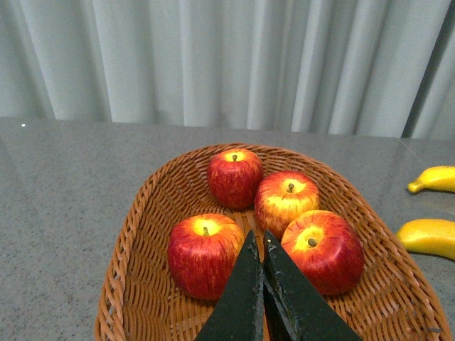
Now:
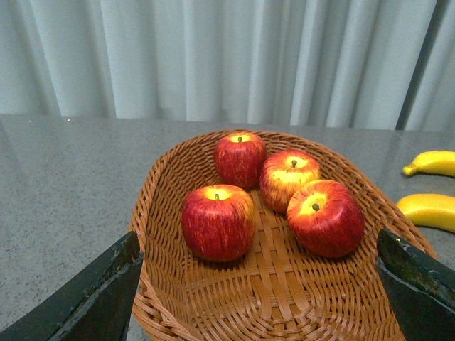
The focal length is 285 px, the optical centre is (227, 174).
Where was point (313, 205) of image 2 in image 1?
[309, 240]
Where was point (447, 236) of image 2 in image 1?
[454, 266]
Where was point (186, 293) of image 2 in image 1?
[170, 335]
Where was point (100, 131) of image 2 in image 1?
[94, 136]
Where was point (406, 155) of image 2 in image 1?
[412, 168]
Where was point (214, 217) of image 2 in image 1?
[200, 257]
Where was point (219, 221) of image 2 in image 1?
[205, 262]
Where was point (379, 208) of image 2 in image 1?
[381, 243]
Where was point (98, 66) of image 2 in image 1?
[93, 68]
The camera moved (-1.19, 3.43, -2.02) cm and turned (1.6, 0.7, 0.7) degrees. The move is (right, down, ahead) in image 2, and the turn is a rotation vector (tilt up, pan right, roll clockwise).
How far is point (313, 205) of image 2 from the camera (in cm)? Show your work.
Same point in image 1: (309, 240)
Lens distortion: small
Without the rotation = (309, 240) rotated by (-1.6, -0.7, -0.7) degrees = (307, 247)
Parallax in y = 247 - 205 = 42 px
Pixels from centre = 247 - 174 = 73 px
Depth = (focal length * move down - pixels from centre * move ahead) / parallax = (285 * 3.43 - 73 * (-2.02)) / 42 = (977.55 - (-147.46)) / 42 = 1125.01 / 42 = 26.8 cm
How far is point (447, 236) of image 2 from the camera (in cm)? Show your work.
Same point in image 1: (454, 266)
Lens distortion: small
Without the rotation = (454, 266) rotated by (-1.6, -0.7, -0.7) degrees = (452, 271)
Parallax in y = 271 - 236 = 35 px
Pixels from centre = 271 - 174 = 97 px
Depth = (focal length * move down - pixels from centre * move ahead) / parallax = (285 * 3.43 - 97 * (-2.02)) / 35 = (977.55 - (-195.94)) / 35 = 1173.49 / 35 = 33.5 cm
